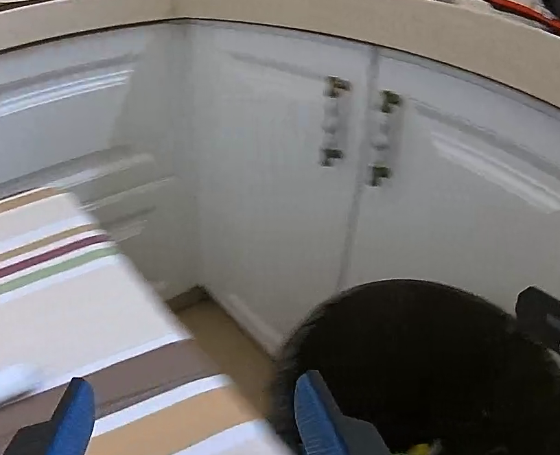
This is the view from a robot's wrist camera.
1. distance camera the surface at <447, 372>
39.2 cm
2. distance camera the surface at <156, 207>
83.5 cm
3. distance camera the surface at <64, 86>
59.1 cm
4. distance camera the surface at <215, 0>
58.7 cm
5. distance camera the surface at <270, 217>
71.4 cm
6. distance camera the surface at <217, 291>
96.7 cm
